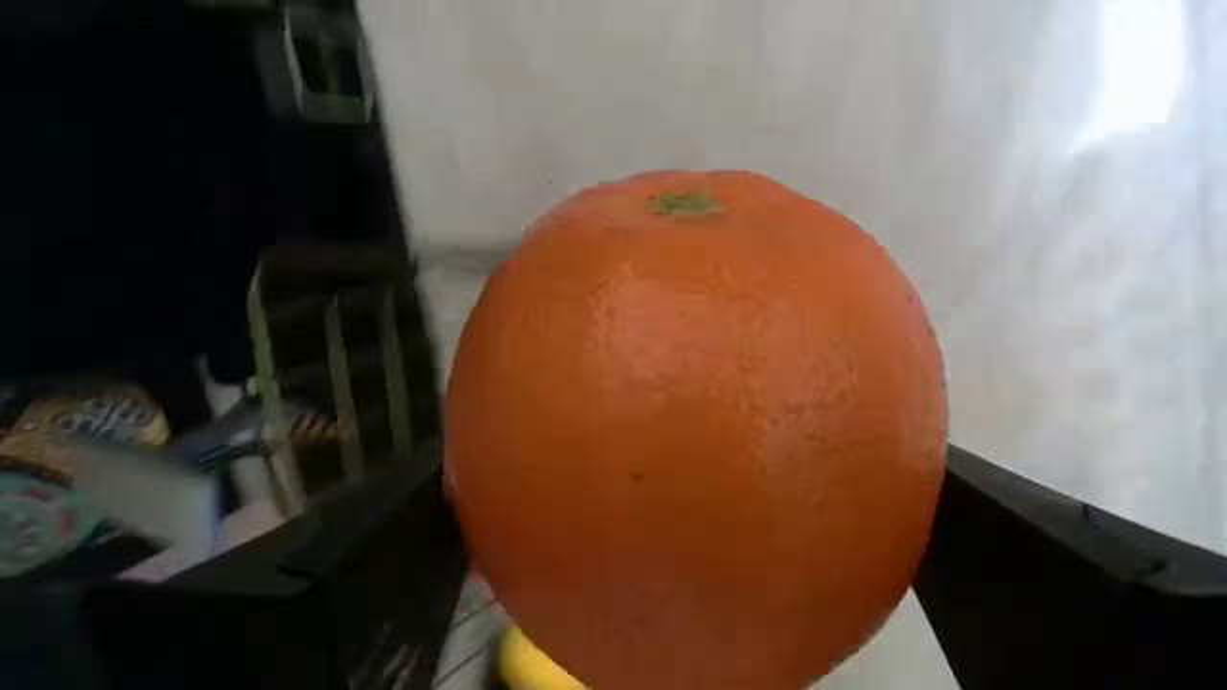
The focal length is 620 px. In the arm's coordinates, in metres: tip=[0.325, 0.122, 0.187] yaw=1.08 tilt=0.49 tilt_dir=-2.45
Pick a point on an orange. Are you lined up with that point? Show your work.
Orange: at (694, 426)
Going straight down, the gripper lands at: (680, 453)
Gap right in the picture ≈ 0.016 m
Gap up in the picture ≈ 0.017 m
Picture right, in the arm's axes = (cos(yaw), sin(yaw)) = (cos(1.08), sin(1.08)) = (0.471, 0.882)
Picture up, in the arm's axes = (-sin(yaw), cos(yaw)) = (-0.882, 0.471)
Move = gap right × picture right + gap up × picture up = 0.016 × (0.471, 0.882) + 0.017 × (-0.882, 0.471) = (-0.007, 0.022) m
New position = tip + move = (0.325, 0.122) + (-0.007, 0.022) = (0.318, 0.144) m
Distance to move = √((-0.007)² + 0.022²) = 0.023 m
Lined up (within 0.02 m)? 0.023 ≥ 0.02, so no
